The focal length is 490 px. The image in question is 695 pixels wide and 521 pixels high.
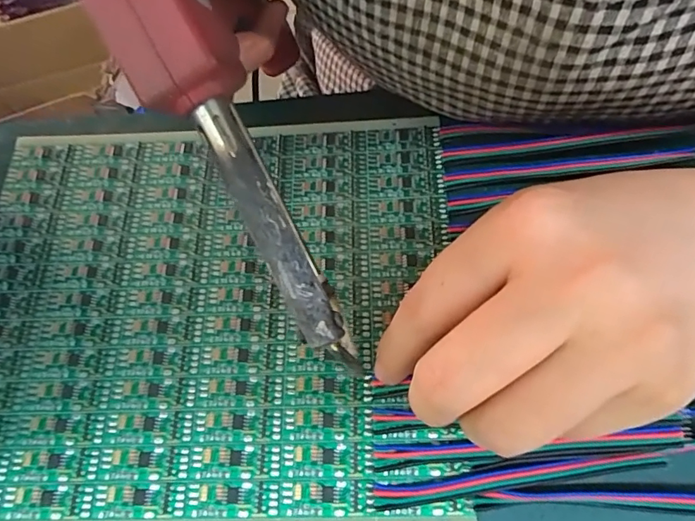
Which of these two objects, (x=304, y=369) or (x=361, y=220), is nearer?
(x=304, y=369)

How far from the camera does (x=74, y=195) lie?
8.58 inches

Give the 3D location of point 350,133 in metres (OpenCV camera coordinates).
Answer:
(0.001, -0.057, 0.220)

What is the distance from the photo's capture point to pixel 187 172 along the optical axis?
0.22m

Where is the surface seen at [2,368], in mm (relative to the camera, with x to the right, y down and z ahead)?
(-132, 41, 187)

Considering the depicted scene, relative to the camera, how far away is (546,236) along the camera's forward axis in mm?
113

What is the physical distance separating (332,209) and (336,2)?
77 millimetres

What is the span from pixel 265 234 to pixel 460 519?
0.366 feet

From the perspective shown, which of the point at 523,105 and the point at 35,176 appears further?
the point at 35,176

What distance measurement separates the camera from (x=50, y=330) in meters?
0.19

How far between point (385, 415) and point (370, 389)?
0.01 m

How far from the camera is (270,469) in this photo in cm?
16.8

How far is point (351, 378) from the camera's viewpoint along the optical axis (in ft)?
0.58

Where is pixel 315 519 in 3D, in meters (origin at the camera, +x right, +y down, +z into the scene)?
(-0.010, 0.087, 0.160)

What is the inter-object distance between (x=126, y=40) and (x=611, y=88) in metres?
0.14

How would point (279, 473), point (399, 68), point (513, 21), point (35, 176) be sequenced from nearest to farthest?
point (513, 21), point (279, 473), point (399, 68), point (35, 176)

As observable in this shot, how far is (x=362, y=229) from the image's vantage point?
201 mm

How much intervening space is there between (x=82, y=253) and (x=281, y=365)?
9.9 cm

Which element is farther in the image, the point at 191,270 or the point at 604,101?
the point at 191,270

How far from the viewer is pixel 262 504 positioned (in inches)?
6.42

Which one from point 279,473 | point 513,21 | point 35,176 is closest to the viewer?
point 513,21

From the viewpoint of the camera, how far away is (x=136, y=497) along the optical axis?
16.7cm

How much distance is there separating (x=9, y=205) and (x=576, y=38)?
230 mm
